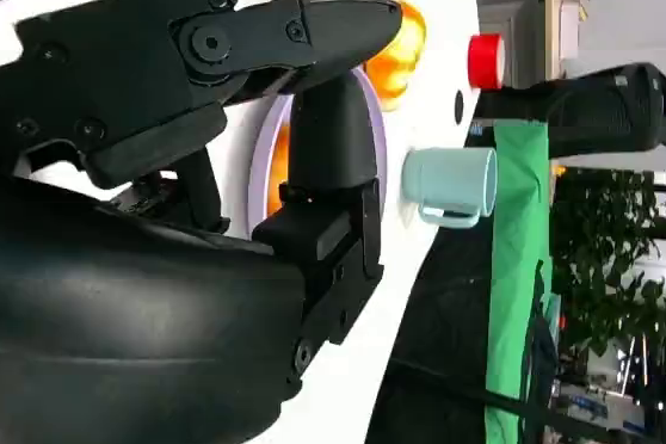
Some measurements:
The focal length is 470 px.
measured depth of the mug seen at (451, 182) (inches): 20.8
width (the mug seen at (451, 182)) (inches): 4.5
